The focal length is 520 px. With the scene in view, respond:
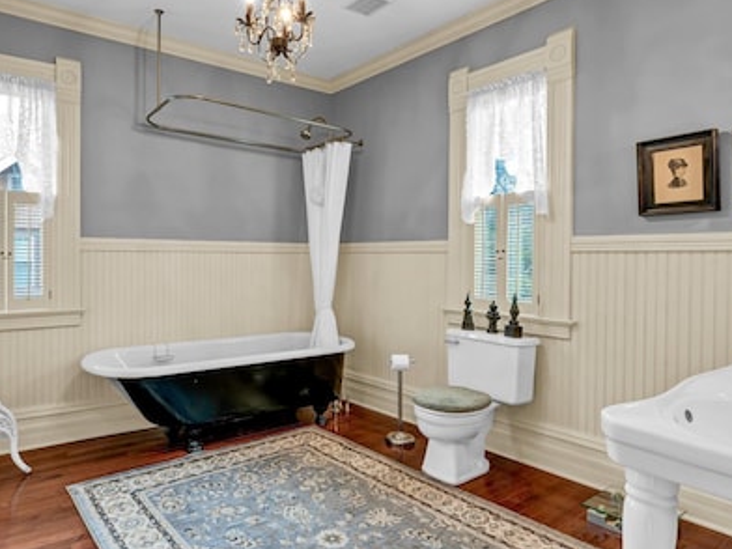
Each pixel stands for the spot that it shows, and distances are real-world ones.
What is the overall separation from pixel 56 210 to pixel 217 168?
1256 mm

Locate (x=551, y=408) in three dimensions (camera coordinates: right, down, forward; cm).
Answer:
(107, 78, 325)

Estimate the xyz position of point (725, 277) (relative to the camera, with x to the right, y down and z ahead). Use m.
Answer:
(1.63, 0.01, 2.60)

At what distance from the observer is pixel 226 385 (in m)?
3.26

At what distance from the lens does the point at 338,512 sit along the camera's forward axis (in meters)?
2.56

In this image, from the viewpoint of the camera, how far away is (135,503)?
253 centimetres

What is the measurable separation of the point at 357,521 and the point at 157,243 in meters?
2.42

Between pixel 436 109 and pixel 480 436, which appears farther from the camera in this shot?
pixel 436 109

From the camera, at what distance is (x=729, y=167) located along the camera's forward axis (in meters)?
2.59

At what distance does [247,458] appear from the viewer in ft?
10.2

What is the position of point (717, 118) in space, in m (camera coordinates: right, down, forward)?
(1.61, -0.73, 2.61)

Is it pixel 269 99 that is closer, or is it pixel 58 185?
pixel 58 185

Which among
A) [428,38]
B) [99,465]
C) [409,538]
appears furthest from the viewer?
[428,38]

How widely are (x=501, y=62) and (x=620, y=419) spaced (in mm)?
2726

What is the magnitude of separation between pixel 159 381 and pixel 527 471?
2231 mm

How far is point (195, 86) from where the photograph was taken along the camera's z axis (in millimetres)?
3926

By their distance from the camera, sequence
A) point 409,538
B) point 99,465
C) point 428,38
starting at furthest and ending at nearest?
point 428,38
point 99,465
point 409,538

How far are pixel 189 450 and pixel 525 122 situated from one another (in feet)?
9.56

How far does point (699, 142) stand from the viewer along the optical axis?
2.64 meters

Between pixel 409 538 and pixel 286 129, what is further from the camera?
pixel 286 129

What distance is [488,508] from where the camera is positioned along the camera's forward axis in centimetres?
270

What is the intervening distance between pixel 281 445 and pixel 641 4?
321 centimetres

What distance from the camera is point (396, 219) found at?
4228 millimetres
